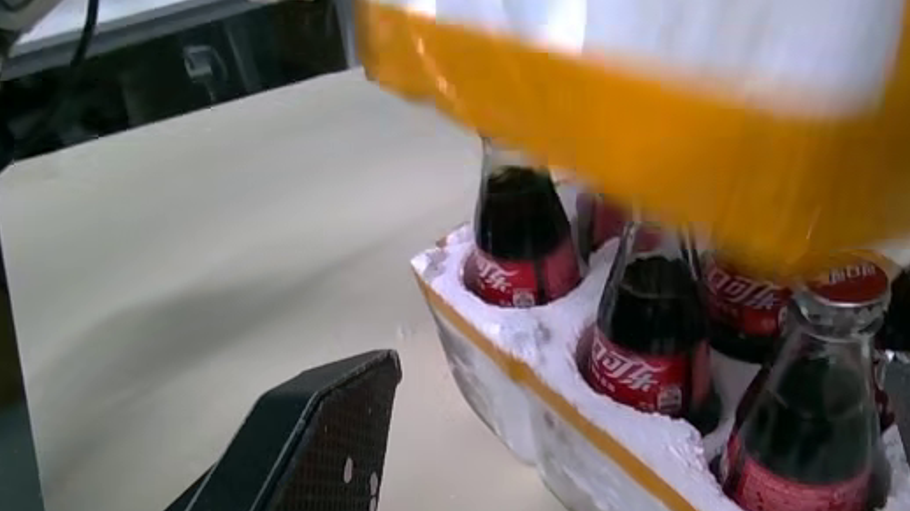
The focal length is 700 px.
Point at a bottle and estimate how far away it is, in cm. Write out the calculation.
Location: (522, 264)
Edge pixels: (474, 220), (570, 235)
Span in pixels = √((570 - 474)² + (235 - 220)²) = 97 px
Real span ≈ 4.7 cm
Distance = focal length × real span / span in pixels = 700 × 4.7 / 97 = 33.9 cm
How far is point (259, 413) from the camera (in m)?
0.074
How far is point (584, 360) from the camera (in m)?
0.308
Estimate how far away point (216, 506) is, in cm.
6.2
